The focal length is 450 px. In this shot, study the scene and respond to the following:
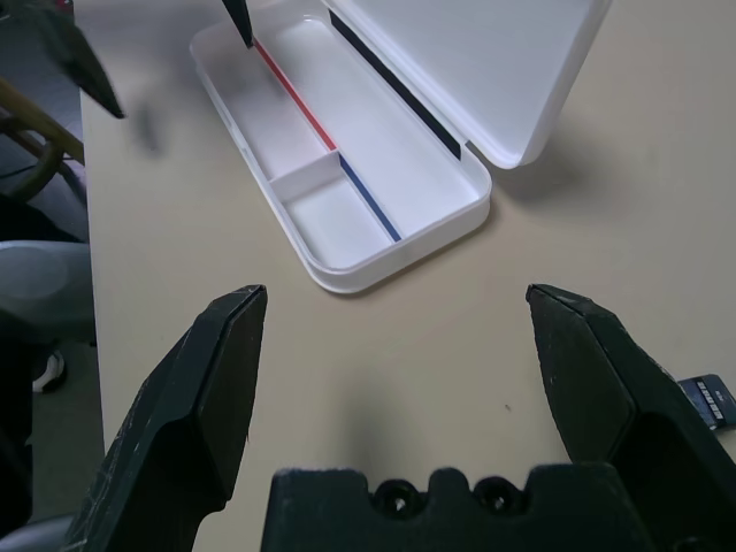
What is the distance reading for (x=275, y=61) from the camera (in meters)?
0.25

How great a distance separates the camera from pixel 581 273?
17.2cm

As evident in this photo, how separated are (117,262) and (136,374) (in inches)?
2.29

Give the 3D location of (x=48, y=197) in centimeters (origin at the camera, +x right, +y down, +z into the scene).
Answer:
(-87.2, -21.9, 125.9)

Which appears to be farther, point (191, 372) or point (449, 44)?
point (449, 44)

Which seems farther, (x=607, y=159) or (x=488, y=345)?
(x=607, y=159)

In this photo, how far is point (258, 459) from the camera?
0.15 m

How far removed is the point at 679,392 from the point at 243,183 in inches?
7.62

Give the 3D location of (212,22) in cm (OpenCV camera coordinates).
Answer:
(-9.8, -16.7, 29.8)

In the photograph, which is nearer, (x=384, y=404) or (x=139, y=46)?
(x=384, y=404)

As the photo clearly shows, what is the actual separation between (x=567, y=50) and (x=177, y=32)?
259mm

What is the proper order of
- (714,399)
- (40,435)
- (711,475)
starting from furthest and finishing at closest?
(40,435)
(714,399)
(711,475)

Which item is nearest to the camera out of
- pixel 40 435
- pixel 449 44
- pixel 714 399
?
pixel 714 399

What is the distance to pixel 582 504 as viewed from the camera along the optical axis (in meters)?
0.06

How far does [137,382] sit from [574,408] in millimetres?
153

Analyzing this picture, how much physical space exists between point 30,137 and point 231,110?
4.035ft

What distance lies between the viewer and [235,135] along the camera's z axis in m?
0.22

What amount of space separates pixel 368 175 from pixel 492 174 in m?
0.06

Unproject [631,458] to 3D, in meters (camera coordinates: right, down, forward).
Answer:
(0.047, 0.032, 0.078)

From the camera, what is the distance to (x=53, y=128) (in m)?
1.02

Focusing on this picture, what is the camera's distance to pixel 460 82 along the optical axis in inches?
7.73

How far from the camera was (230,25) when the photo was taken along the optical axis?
0.28 meters

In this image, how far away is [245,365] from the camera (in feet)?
0.34
